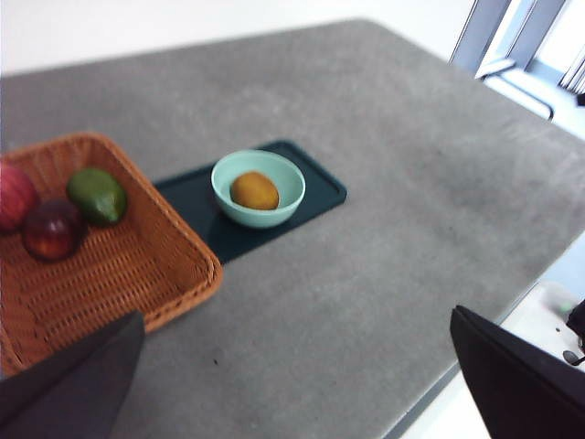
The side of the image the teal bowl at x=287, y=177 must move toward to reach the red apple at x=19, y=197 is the left.
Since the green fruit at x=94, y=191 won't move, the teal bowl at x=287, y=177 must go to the left in the image to meet it.
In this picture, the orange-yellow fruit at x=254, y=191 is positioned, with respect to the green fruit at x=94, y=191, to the right.
